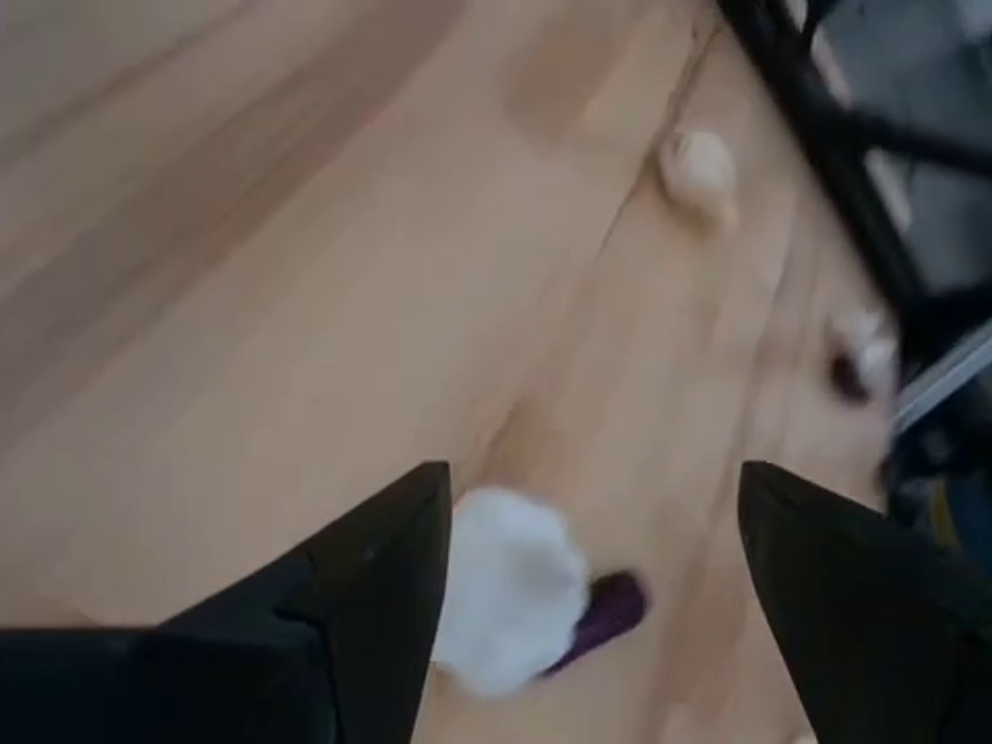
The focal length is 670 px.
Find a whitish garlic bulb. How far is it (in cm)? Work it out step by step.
Location: (701, 174)
Opposite edges: (697, 131), (697, 211)
Span in pixels = 211 - 131 = 80 px
Actual span: about 4.2 cm
Distance = focal length * actual span / span in pixels = 670 * 4.2 / 80 = 35.2 cm
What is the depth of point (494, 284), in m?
0.269
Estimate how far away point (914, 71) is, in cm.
389.5
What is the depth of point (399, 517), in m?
0.082
